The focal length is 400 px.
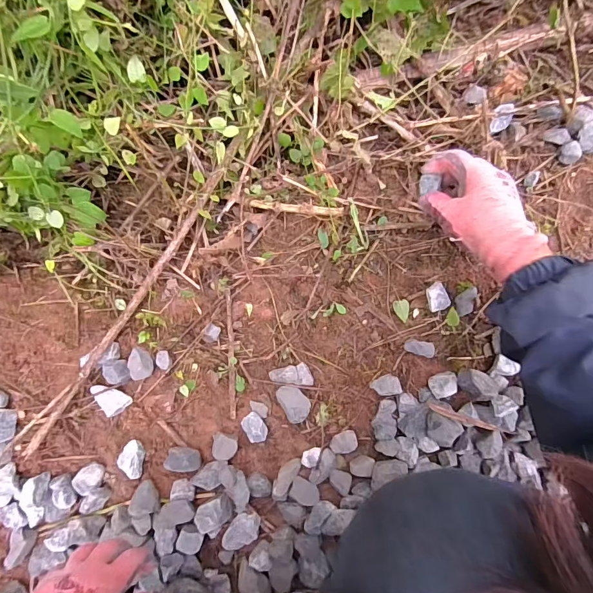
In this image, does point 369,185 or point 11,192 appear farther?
point 369,185

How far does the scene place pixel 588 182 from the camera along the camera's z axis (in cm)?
51.3

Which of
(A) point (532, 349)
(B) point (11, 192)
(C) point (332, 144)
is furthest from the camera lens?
(C) point (332, 144)

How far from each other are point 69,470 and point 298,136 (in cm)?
53.2

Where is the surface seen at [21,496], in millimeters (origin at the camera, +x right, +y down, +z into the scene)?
(-352, 256, 505)

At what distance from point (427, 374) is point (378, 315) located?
9.4 centimetres

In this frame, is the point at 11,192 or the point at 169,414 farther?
the point at 169,414

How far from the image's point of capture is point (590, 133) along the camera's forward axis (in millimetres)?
505

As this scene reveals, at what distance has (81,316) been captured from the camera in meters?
0.50

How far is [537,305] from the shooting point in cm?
30.9

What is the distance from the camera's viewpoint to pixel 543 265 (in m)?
0.33

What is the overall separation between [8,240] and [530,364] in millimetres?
641

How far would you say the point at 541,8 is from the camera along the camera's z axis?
56.3cm

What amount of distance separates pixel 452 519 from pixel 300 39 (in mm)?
539

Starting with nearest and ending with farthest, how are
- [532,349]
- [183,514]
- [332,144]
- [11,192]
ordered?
1. [532,349]
2. [11,192]
3. [183,514]
4. [332,144]

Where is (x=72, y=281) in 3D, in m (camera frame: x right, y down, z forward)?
(-0.285, -0.019, 0.503)

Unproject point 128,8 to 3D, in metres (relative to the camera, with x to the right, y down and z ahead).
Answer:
(-0.199, -0.341, 0.469)

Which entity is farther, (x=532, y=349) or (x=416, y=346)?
(x=416, y=346)

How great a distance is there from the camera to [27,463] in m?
0.50

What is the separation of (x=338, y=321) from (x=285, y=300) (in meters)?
0.07

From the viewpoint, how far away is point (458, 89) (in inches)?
21.94

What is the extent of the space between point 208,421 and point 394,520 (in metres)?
0.36

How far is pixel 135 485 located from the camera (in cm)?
49.7
